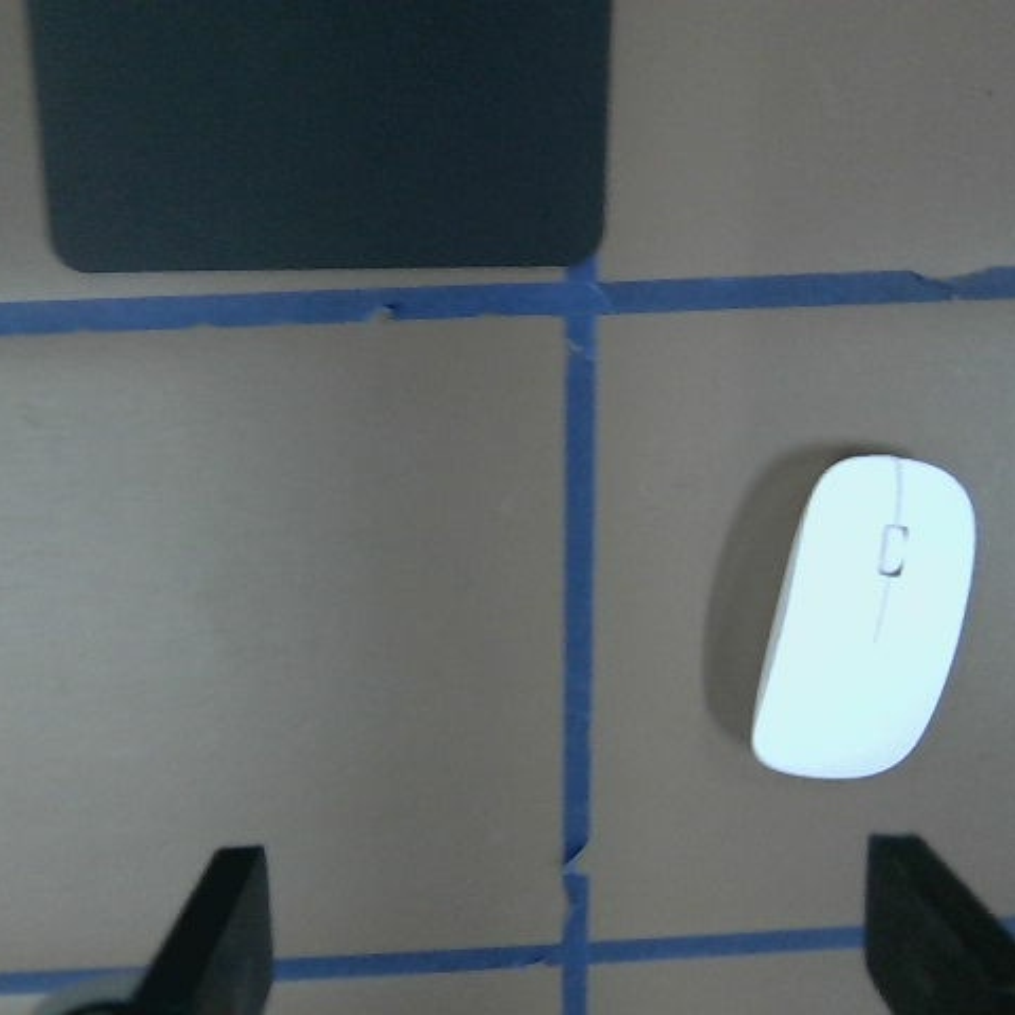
Question: Let me know whether the mouse exceeds 3.5 cm in width. (Y/N)
Answer: Y.

Question: How long is the mouse please?
Answer: 11.4 cm, roughly.

Question: How far away does the mouse sit from the point where this was shot?
Answer: That's 31.1 cm.

